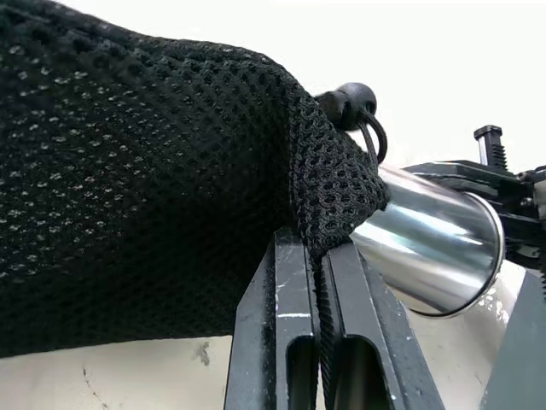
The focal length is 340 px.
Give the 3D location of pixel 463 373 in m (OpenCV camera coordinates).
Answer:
(0.125, 0.110, 0.221)

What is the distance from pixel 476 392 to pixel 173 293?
0.230 metres

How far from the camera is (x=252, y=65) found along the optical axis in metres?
0.081

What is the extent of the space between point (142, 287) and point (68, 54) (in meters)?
0.058

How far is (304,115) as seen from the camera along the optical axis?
0.270 ft

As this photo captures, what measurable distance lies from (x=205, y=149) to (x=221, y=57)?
0.022m

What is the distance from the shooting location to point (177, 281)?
93 millimetres

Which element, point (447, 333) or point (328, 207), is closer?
point (328, 207)

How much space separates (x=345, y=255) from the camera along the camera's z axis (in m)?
0.070

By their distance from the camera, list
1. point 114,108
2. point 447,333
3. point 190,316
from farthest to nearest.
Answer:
1. point 447,333
2. point 190,316
3. point 114,108

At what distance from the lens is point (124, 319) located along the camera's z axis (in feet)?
0.306

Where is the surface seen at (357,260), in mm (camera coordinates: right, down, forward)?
(17, 11, 69)

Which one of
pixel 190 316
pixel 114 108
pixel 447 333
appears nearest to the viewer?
pixel 114 108

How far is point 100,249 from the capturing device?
0.081 metres

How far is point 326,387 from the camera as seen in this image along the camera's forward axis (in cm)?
6.2

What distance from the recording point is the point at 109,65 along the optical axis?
0.068 metres

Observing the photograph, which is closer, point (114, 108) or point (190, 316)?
point (114, 108)

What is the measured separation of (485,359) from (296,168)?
0.238 m

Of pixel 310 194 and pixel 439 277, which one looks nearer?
pixel 310 194

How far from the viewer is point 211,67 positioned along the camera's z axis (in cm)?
7.8

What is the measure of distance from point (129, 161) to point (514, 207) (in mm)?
182

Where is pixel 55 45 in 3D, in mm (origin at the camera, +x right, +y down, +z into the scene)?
(-41, -31, 63)

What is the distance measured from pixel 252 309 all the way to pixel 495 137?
199 mm
